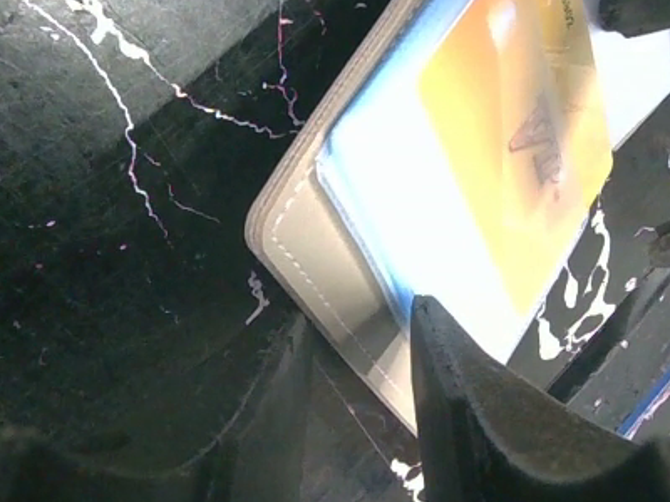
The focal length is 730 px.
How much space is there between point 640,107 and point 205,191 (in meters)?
0.140

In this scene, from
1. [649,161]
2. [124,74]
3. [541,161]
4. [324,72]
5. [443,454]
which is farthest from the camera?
[649,161]

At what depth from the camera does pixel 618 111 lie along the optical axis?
0.193m

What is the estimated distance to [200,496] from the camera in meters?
0.058

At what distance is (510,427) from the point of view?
0.261 feet

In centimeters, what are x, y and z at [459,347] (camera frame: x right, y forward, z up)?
(1.9, 11.0, -1.4)

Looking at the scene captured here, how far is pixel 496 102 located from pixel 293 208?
47 mm

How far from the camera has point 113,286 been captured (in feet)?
0.419

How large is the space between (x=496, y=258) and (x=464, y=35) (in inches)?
2.19

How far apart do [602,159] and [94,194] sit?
131 mm

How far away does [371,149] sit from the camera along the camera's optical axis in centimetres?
12.7

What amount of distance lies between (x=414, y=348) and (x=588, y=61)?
8.2 centimetres

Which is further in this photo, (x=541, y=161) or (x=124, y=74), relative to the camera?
(x=541, y=161)

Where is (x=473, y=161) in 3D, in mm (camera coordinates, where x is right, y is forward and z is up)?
(28, 144, 18)

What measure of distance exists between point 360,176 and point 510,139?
0.132ft

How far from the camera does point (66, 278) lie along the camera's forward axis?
12.1 centimetres

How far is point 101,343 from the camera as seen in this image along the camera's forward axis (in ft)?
0.432

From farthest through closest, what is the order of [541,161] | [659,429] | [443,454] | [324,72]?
[659,429]
[541,161]
[324,72]
[443,454]

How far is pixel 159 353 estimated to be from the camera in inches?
5.56

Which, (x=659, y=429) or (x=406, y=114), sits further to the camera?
(x=659, y=429)

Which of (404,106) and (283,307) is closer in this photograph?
(404,106)

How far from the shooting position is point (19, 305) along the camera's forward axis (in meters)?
0.118

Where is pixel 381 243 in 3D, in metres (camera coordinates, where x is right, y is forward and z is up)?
(0.009, 0.139, 0.002)
